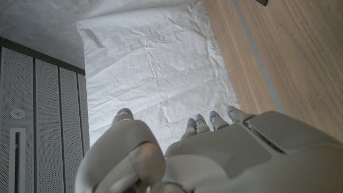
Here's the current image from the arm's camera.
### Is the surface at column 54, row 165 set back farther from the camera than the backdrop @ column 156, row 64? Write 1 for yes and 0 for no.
1

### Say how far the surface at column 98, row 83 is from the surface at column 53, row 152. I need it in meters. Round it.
0.88 meters

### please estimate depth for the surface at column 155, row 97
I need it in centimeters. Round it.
62 centimeters

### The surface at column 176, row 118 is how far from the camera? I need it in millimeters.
568 millimeters

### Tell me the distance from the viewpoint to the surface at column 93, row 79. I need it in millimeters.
762 millimeters

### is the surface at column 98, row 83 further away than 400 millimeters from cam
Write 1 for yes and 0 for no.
1

